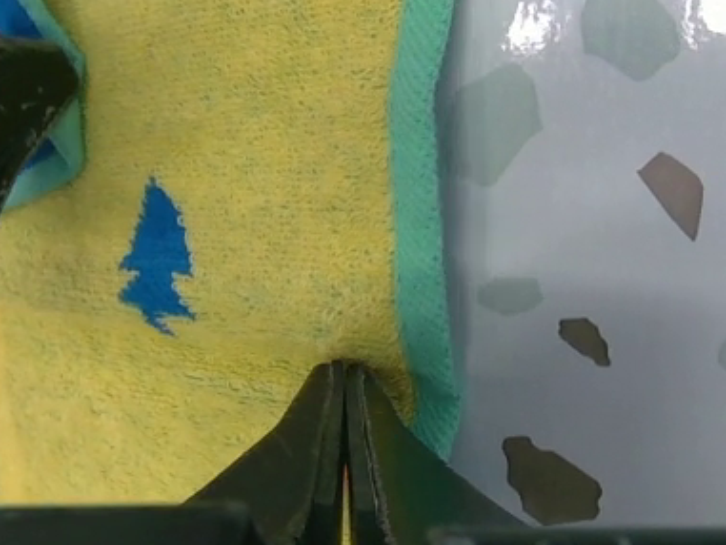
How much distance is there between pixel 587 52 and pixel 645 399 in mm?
57

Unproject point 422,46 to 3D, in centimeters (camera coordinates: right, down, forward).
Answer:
(1.0, -3.8, 12.9)

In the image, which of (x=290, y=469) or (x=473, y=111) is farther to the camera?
(x=473, y=111)

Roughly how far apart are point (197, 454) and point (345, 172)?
3.06 inches

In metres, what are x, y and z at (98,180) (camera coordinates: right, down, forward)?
(-0.062, -0.021, 0.174)

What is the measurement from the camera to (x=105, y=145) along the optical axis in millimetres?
171

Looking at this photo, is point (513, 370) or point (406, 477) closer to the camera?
point (406, 477)

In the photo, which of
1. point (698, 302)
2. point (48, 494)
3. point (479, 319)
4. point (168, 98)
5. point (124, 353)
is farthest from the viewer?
point (48, 494)

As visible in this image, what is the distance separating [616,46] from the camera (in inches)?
4.53

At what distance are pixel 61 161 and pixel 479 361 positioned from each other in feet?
0.352

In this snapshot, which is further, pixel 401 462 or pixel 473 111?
pixel 473 111

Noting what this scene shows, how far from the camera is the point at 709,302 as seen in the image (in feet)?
0.378

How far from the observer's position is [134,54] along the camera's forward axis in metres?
0.161

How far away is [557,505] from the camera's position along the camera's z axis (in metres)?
0.135

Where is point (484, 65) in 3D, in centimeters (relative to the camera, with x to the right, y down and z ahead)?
(2.0, -3.4, 12.6)

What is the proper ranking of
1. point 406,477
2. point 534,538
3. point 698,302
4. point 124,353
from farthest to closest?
point 124,353
point 698,302
point 406,477
point 534,538

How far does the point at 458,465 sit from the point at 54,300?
0.368 ft

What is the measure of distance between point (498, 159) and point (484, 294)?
0.024 metres

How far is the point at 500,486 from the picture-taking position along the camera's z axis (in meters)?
0.141

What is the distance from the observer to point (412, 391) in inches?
5.56

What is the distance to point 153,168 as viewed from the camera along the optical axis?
16.4 cm

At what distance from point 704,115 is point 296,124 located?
0.071 meters

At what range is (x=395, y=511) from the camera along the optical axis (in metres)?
0.077
